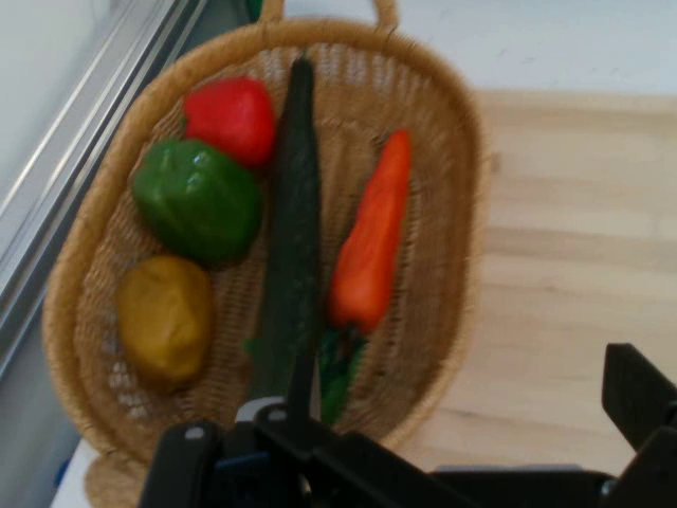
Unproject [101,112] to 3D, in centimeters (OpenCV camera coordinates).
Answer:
(-22.1, -13.1, 59.9)

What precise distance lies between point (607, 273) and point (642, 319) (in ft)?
0.12

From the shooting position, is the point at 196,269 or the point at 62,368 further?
the point at 196,269

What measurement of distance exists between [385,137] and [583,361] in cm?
22.6

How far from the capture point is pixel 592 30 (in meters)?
0.57

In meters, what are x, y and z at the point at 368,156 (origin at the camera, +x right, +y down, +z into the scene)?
(0.024, -0.078, 0.510)

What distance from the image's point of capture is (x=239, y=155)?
1.520 feet

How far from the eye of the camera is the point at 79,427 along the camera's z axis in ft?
1.18

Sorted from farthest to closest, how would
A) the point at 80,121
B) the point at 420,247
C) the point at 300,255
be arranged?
the point at 80,121
the point at 420,247
the point at 300,255

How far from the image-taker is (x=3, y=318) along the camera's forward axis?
0.51 meters

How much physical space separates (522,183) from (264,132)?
0.20 m

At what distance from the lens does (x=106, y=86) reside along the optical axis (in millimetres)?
615

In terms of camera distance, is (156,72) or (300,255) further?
(156,72)

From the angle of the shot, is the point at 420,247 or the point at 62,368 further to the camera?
the point at 420,247

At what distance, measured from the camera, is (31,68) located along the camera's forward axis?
0.63m

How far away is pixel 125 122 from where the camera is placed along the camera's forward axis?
0.46 m

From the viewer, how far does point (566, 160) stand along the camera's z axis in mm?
498

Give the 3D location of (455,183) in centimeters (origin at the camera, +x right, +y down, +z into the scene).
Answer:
(8.3, -5.0, 45.6)

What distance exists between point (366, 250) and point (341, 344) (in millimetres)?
65

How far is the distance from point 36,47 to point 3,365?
12.62 inches

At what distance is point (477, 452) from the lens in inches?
15.51

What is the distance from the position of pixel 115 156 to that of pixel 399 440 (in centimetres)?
27.5

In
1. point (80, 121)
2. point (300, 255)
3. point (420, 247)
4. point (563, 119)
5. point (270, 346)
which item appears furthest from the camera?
point (80, 121)
